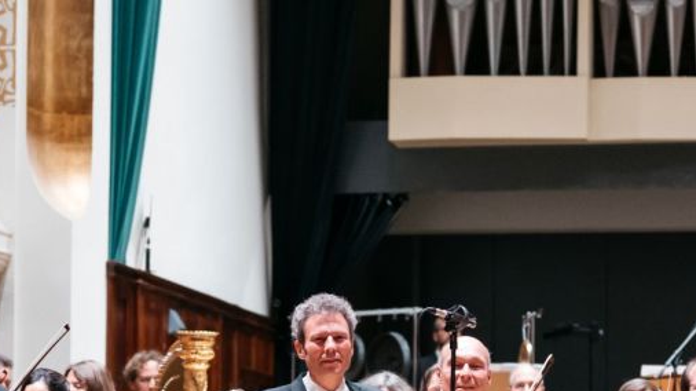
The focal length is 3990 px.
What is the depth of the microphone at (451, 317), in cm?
1000.3
